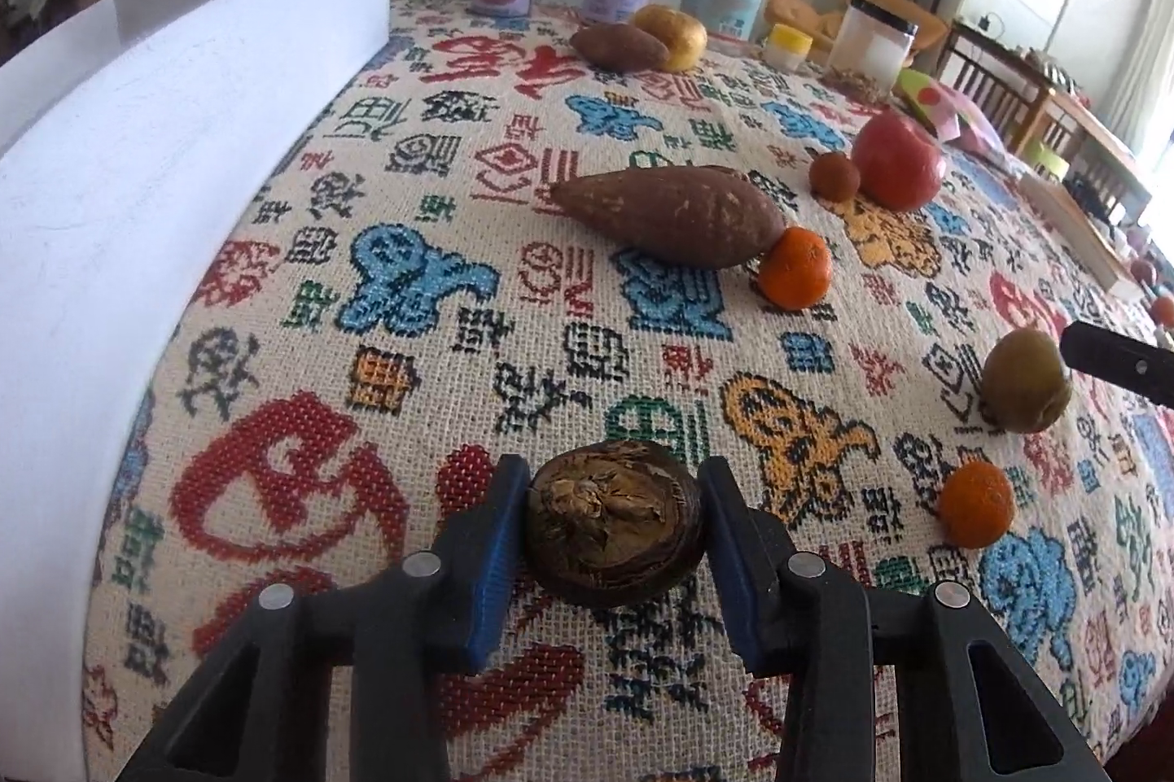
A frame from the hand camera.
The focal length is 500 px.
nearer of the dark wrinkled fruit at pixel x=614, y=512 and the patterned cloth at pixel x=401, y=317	dark wrinkled fruit
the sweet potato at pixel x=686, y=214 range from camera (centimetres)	17
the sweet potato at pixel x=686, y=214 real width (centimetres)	4
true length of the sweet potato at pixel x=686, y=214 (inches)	3
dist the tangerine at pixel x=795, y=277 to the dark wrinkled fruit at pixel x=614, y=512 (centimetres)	12
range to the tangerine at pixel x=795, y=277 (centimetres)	18
